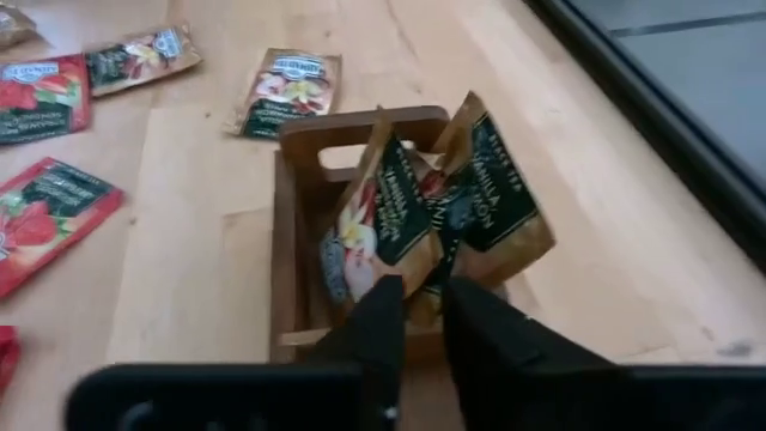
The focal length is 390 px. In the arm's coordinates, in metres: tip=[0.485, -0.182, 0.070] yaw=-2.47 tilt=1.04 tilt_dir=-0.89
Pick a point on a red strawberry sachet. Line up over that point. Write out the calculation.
Red strawberry sachet: pixel (43, 84)
Where the gripper would land: (422, 282)
Error right in the picture ≈ -0.235 m
Error up in the picture ≈ 0.169 m
Picture right, in the arm's axes = (cos(yaw), sin(yaw)) = (cos(-2.47), sin(-2.47)) = (-0.783, -0.622)
Picture up, in the arm's axes = (-sin(yaw), cos(yaw)) = (0.622, -0.783)
Move = error right · picture right + error up · picture up = -0.235 · (-0.783, -0.622) + 0.169 · (0.622, -0.783) = (0.289, 0.014) m
Goal = tip + move = (0.485, -0.182) + (0.289, 0.014) = (0.774, -0.168) m
Length of the move = √(0.289² + 0.014²) = 0.289 m
Lined up before the move (within 0.02 m)? 0.289 ≥ 0.02, so no
